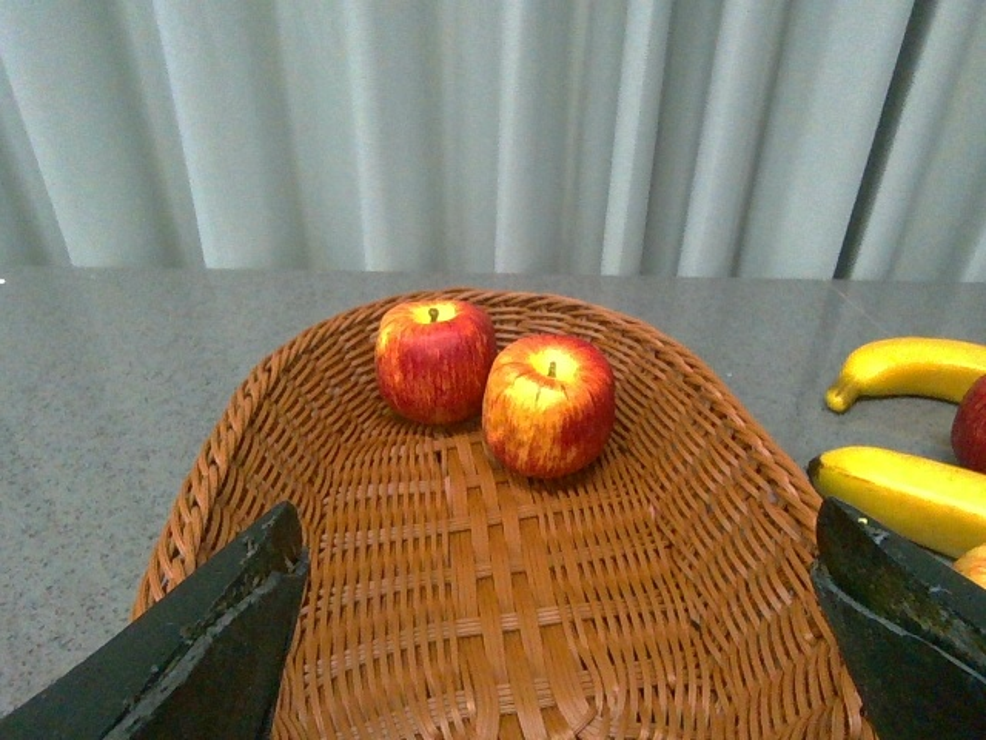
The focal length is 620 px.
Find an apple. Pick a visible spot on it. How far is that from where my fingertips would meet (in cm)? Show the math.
Where the fingertips would meet: at (546, 509), depth ~ 10.2 cm
Apple: at (549, 401), depth ~ 28.7 cm
Ahead = object depth - fingertip depth = 28.7 - 10.2 = 18.5 cm
Right of the fingertips ~ 1.7 cm
Down from the fingertips ~ -1.1 cm
Straight-line distance = sqrt(ahead**2 + right**2 + down**2) = sqrt(18.5**2 + 1.7**2 + (-1.1)**2) = 18.6 cm
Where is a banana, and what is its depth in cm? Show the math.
Pixel: (902, 366)
Edges: (902, 336), (907, 393)
Apparent size = sqrt((907 - 902)**2 + (393 - 336)**2) = 57 px
Actual size ~ 4.0 cm
Depth = focal length * actual size / apparent size = 620 * 4.0 / 57 = 43.5 cm
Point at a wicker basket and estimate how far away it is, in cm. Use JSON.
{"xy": [627, 597], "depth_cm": 25.9}
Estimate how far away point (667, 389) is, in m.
0.327
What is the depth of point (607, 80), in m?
0.564
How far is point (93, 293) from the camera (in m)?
0.570
